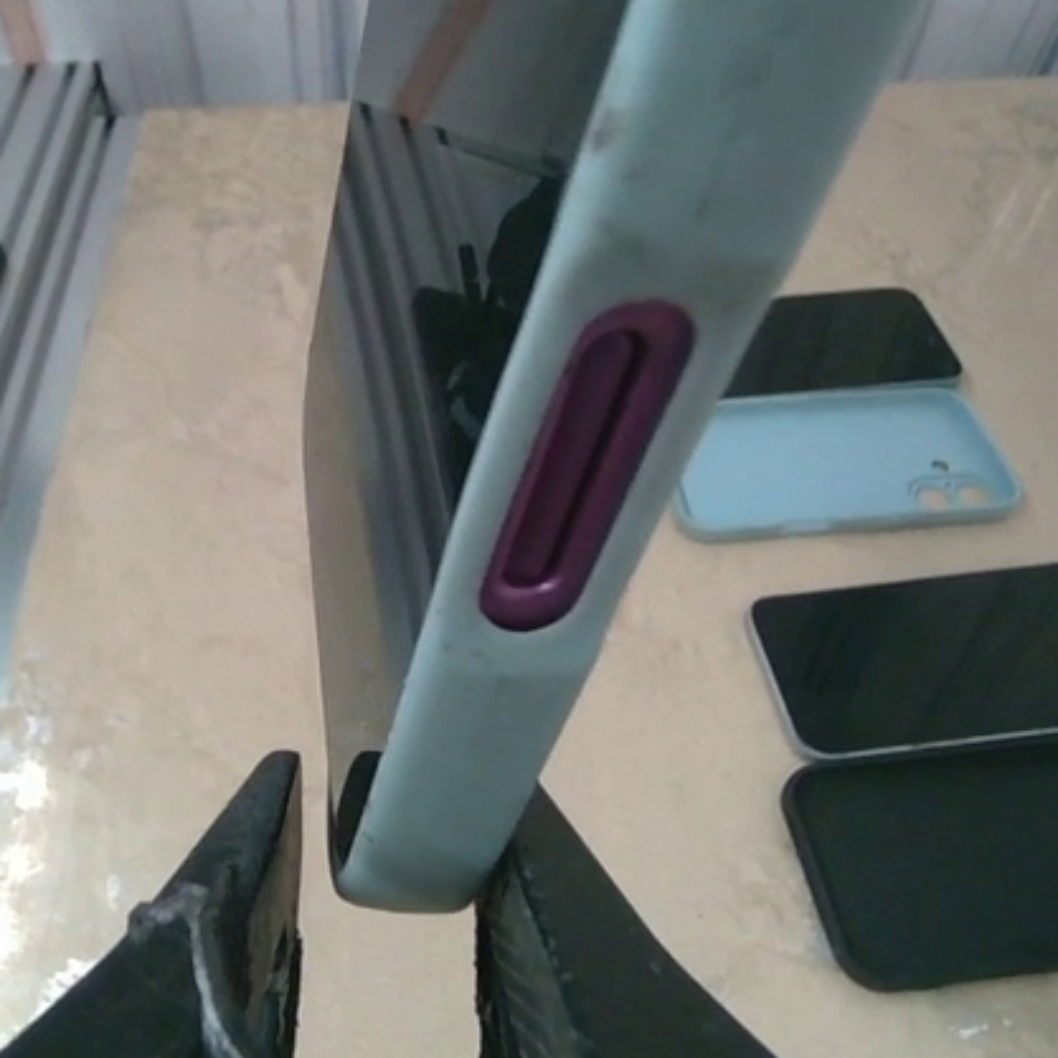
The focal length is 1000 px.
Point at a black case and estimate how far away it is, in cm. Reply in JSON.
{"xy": [975, 863], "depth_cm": 33.9}
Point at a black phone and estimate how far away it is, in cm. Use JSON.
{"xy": [995, 650], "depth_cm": 38.5}
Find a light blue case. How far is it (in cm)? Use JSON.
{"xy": [879, 457], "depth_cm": 45.3}
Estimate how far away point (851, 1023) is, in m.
0.31
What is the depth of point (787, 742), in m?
0.37
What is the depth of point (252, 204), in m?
0.60
